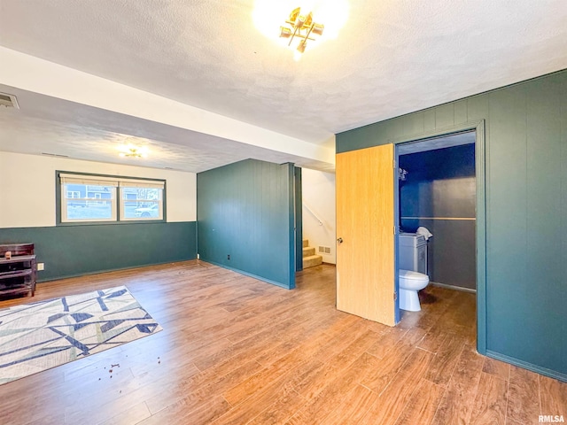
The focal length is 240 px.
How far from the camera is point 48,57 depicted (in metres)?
1.66

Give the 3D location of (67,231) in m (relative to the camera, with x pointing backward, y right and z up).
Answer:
(-4.77, -4.26, -0.38)

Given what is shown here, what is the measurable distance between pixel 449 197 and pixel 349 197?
2.22 metres

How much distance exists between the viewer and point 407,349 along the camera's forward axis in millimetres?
2262

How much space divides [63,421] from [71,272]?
4.33 m

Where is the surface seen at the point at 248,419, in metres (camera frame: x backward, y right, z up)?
(-1.51, -0.22, -1.29)

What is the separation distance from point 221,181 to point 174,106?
3.36 m

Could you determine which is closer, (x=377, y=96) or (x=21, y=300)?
(x=377, y=96)

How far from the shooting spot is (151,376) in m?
1.91

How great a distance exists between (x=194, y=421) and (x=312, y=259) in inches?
171

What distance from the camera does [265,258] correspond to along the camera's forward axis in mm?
4527

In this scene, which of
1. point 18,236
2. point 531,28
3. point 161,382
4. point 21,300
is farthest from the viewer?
point 18,236

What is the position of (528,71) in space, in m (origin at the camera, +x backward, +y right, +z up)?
(-1.85, 1.88, 1.08)

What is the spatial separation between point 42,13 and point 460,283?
5.41 m

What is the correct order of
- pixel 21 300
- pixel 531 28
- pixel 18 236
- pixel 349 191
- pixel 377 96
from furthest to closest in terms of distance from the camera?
1. pixel 18 236
2. pixel 21 300
3. pixel 349 191
4. pixel 377 96
5. pixel 531 28

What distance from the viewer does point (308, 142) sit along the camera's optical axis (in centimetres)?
376

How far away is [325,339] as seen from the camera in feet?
8.04

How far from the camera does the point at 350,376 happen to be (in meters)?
1.89

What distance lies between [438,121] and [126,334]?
3.94m

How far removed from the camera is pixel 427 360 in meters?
2.09

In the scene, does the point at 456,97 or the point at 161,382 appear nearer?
the point at 161,382

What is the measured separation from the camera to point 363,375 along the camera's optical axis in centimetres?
190

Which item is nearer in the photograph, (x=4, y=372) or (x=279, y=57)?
(x=279, y=57)
